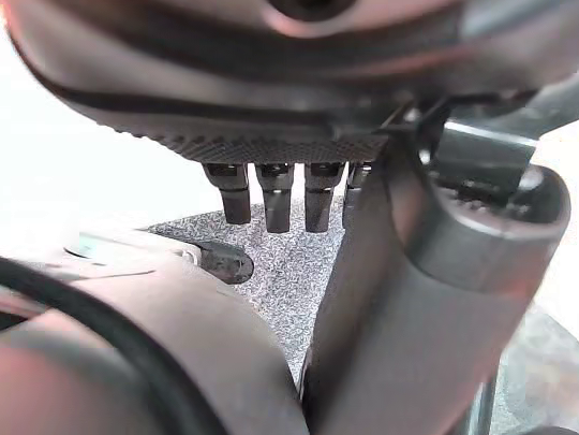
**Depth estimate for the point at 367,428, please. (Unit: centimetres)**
8.5 centimetres

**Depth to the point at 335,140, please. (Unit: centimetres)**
7.4 centimetres

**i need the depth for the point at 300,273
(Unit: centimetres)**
60.8 centimetres

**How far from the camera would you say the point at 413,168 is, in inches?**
2.4 inches

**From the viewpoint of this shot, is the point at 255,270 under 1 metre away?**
Yep

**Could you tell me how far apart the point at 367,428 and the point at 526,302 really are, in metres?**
0.054 metres

